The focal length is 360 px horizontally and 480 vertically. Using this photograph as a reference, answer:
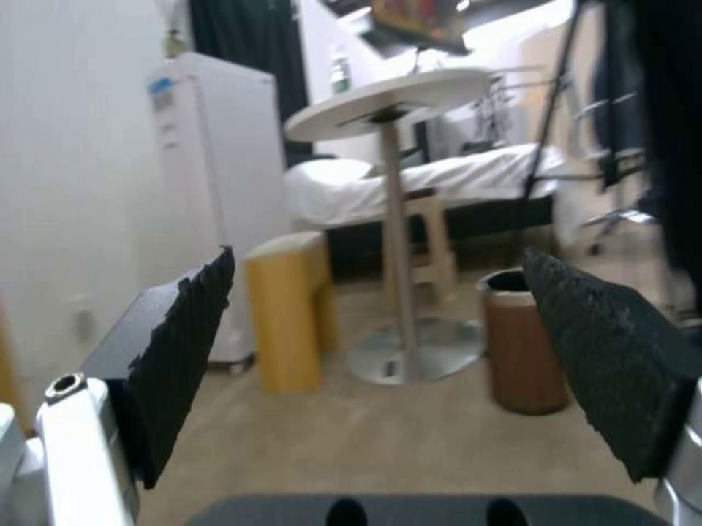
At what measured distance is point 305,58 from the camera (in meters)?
3.75

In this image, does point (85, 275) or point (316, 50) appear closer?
point (85, 275)

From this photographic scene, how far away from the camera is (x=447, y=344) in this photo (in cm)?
141.2

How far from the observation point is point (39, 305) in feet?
4.63

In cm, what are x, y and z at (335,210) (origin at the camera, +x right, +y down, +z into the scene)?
(-11.8, -29.2, 269.4)

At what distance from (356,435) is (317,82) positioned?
3.49m

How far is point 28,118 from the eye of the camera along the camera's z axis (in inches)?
56.42

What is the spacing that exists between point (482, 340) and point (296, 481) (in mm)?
819

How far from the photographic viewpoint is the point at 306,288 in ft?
4.24

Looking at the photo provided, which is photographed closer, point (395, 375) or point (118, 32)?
point (395, 375)

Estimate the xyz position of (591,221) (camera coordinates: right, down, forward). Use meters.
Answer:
(1.433, -0.182, 2.109)

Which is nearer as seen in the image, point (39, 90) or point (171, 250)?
point (39, 90)

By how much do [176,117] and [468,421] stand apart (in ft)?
4.69

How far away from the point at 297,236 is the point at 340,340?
1.496 feet

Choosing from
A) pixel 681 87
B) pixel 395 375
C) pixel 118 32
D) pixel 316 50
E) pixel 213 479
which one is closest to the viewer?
pixel 681 87

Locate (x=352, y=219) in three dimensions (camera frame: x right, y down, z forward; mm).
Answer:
(8, -238, 2646)

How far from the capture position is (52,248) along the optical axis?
146.9 centimetres

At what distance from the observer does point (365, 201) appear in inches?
101.87

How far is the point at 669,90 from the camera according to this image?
73.3 centimetres

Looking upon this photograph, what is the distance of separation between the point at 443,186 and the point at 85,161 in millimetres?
1971

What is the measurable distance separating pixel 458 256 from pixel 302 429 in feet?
6.41

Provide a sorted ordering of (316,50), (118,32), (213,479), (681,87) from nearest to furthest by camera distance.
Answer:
(681,87)
(213,479)
(118,32)
(316,50)

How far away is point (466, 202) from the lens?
7.653 feet
